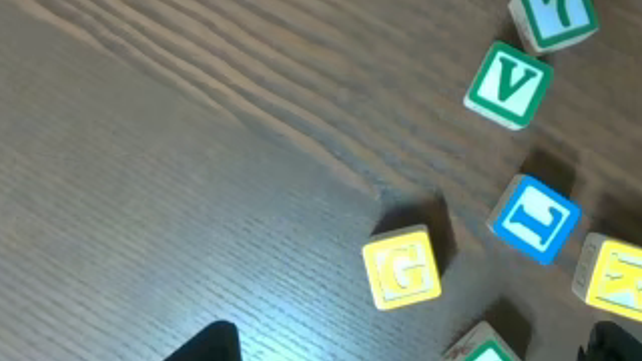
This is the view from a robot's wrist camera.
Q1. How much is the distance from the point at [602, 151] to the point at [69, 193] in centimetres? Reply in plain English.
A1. I'd say 26.7 cm.

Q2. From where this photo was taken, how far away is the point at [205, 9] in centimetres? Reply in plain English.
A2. Depth: 33.3 cm.

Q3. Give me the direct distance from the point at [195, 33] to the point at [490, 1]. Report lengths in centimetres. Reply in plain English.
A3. That's roughly 14.9 cm.

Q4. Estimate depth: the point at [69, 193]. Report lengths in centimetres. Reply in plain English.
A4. Roughly 34.7 cm from the viewpoint.

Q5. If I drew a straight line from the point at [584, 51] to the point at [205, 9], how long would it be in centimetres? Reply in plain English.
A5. Just about 19.1 cm.

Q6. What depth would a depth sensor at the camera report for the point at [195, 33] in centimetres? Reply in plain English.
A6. I'd estimate 33.4 cm.

